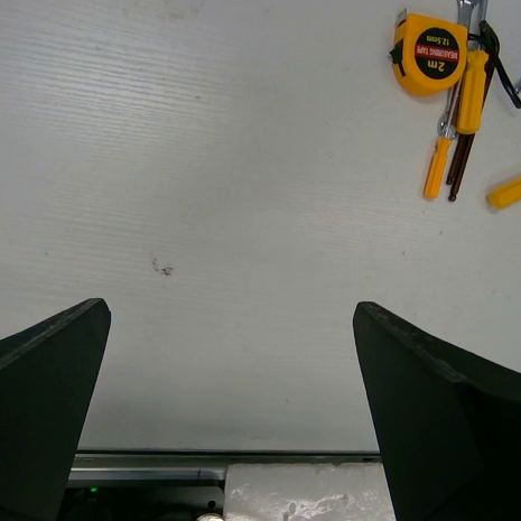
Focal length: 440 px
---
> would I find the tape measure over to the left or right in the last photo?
Right
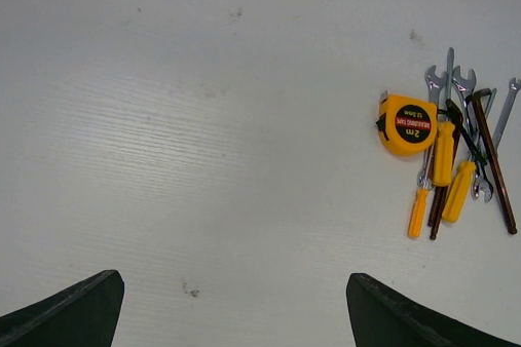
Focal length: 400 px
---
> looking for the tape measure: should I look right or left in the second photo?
Right
